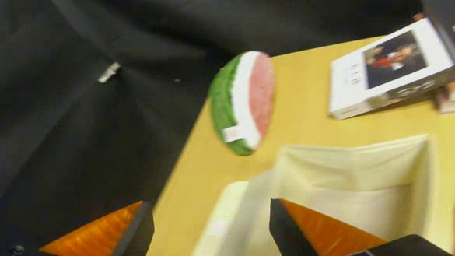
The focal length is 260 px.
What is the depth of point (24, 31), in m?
0.70
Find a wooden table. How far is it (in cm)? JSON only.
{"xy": [306, 123], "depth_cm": 54.1}
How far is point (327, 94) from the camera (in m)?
0.56
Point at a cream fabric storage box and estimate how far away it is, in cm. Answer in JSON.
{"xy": [353, 185], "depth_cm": 32.8}
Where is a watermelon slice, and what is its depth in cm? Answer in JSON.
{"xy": [243, 101], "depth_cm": 54.3}
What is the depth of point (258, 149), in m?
0.57
